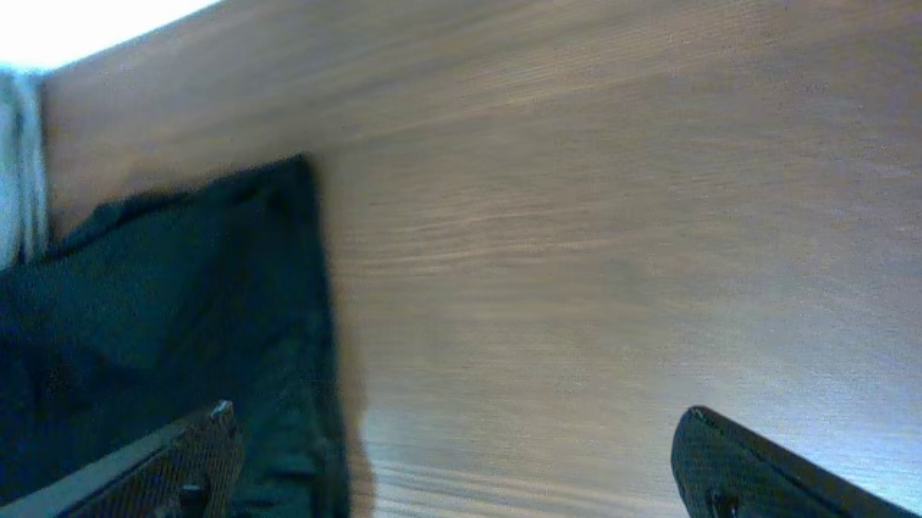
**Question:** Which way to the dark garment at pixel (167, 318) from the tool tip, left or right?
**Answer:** left

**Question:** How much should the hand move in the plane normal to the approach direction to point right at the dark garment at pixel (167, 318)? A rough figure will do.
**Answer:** left 25 centimetres and down 14 centimetres

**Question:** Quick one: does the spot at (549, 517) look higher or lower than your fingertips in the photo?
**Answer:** lower

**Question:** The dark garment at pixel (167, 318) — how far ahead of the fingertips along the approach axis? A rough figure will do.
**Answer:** 26 centimetres

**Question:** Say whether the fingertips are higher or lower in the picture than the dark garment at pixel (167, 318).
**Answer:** lower

